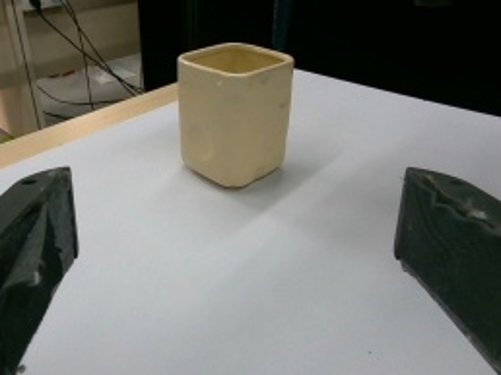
To grasp the cup at x=228, y=90, the gripper must open about 4 inches.
From the viewpoint of this photo, the cup at x=228, y=90 is 13 inches away.
Based on the photo, the length of the cup at x=228, y=90 is estimated at 5 inches.
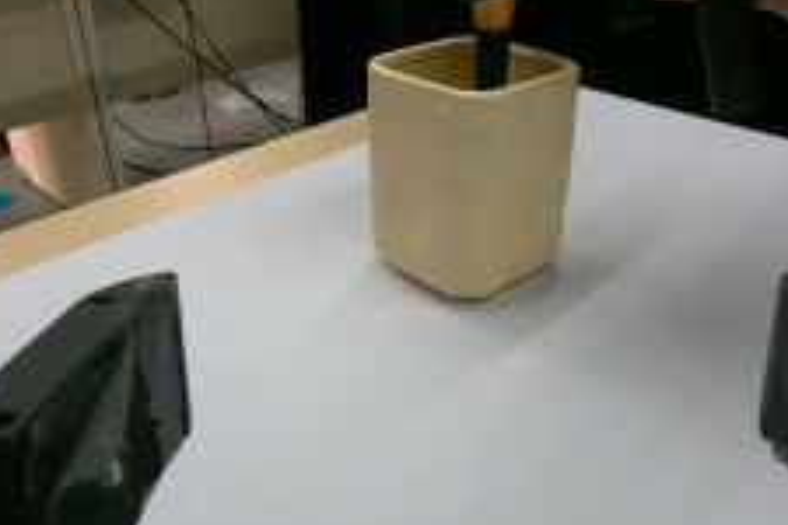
From the viewpoint of this photo, the cup at x=471, y=148 is 13 inches away.
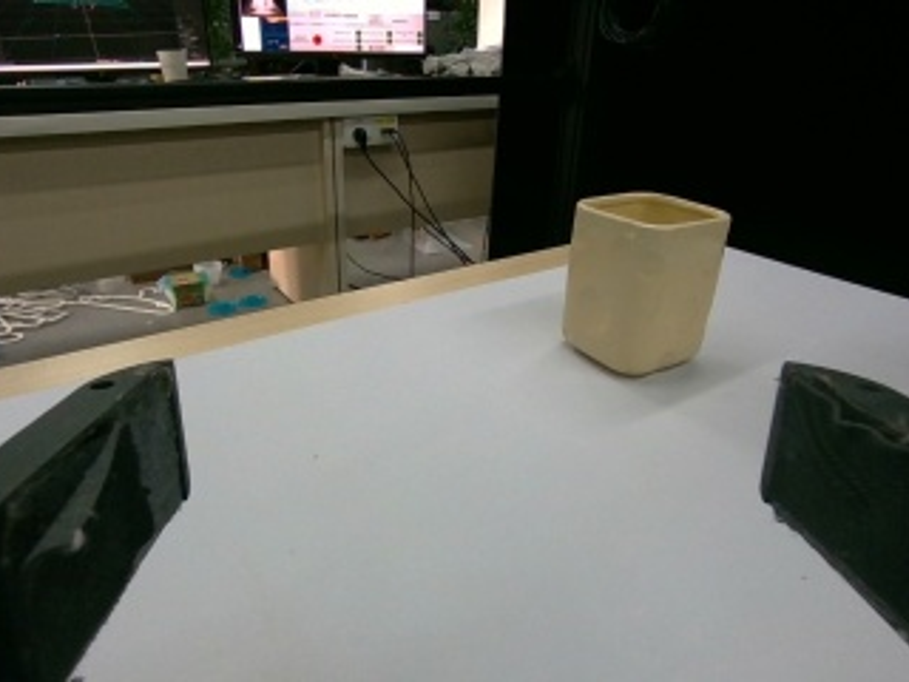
From the viewpoint of this photo, the cup at x=649, y=237 is 15 inches away.
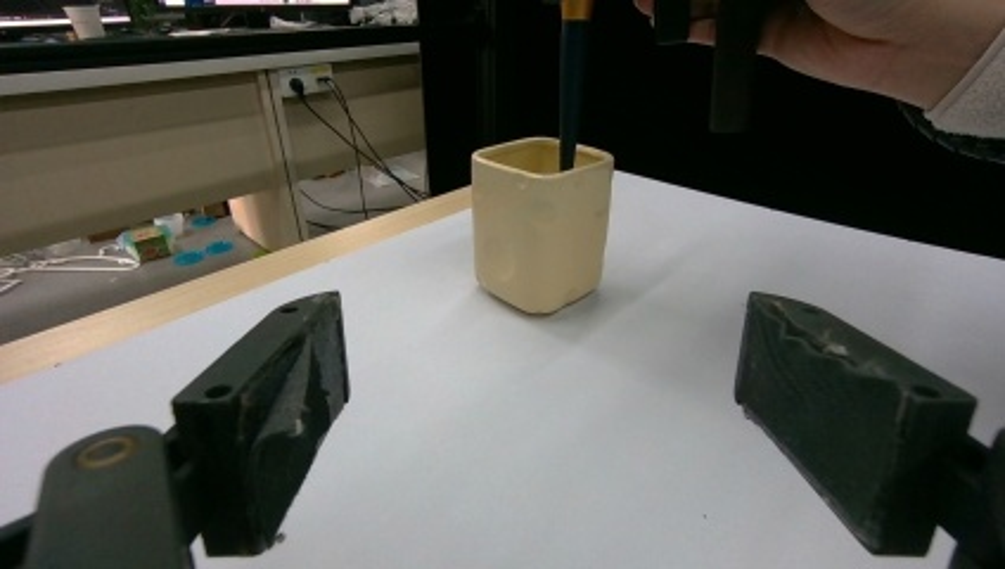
From the viewpoint of this photo, the cup at x=539, y=207 is 13 inches away.
